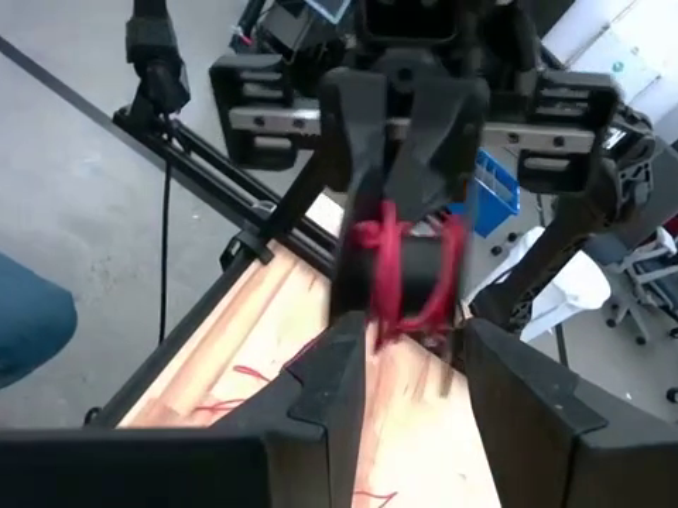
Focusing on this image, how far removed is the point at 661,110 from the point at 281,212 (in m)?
4.97

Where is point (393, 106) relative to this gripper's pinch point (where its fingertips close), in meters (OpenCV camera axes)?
(0.005, -0.083, 0.089)

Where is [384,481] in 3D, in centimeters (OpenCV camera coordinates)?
(5.5, 27.3, 53.9)

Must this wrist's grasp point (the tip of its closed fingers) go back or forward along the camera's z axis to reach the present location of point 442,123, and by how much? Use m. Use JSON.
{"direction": "forward", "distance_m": 0.070}

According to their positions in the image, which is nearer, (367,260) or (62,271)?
(367,260)

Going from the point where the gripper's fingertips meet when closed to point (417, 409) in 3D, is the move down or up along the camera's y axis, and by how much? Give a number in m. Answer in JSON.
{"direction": "down", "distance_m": 0.204}

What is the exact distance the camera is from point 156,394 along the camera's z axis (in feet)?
1.53

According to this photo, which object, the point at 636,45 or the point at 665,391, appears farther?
the point at 636,45

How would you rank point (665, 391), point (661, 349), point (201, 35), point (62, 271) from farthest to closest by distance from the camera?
point (661, 349), point (665, 391), point (201, 35), point (62, 271)

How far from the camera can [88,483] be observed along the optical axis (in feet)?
0.12

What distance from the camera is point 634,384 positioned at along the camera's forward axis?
2869mm

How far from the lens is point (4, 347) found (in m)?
0.58

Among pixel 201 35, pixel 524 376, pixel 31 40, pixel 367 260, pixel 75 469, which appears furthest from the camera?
pixel 201 35

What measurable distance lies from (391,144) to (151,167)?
1.73 meters

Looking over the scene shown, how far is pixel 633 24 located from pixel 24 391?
5.02 metres

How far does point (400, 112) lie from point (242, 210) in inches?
20.64

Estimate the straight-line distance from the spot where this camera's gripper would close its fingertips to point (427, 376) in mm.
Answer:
625

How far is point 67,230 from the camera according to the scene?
1.40m

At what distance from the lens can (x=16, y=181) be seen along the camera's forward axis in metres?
1.42

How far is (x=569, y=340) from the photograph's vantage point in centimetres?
276.6

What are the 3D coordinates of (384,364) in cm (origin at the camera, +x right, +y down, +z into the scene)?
(6.8, 16.2, 66.3)

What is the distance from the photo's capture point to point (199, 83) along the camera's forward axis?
2295mm

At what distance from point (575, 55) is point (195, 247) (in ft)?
13.85

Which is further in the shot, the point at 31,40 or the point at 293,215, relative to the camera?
the point at 31,40

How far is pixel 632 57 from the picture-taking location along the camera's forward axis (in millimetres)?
4047

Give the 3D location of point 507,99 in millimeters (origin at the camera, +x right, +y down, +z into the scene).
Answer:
(75, -69, 197)

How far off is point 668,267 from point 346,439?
380.3cm
